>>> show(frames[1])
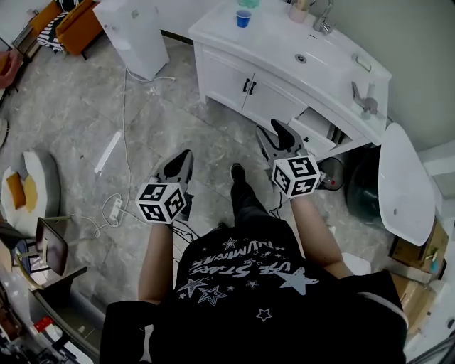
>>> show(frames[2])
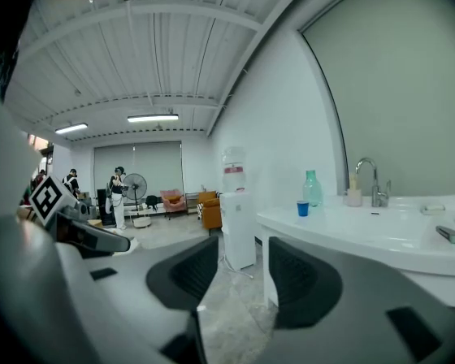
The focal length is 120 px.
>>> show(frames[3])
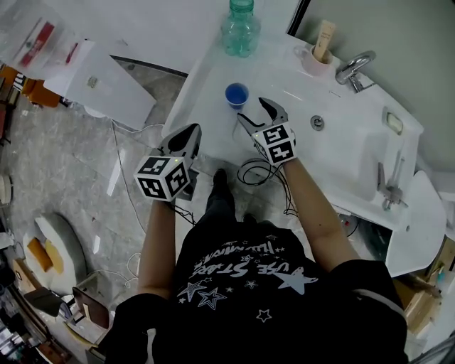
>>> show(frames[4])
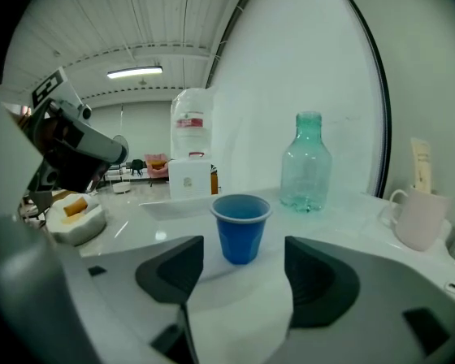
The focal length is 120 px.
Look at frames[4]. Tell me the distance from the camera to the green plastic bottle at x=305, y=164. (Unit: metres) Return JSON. {"value_m": 0.24}
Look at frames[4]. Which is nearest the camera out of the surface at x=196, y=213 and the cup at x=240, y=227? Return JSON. {"value": "cup at x=240, y=227"}
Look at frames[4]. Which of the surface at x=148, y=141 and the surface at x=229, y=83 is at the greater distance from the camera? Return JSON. {"value": "surface at x=148, y=141"}
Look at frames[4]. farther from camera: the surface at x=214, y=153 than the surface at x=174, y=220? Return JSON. {"value": true}
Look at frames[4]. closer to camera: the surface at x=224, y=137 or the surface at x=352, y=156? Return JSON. {"value": "surface at x=352, y=156"}
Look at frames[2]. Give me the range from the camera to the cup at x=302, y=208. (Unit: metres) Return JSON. {"value_m": 0.55}
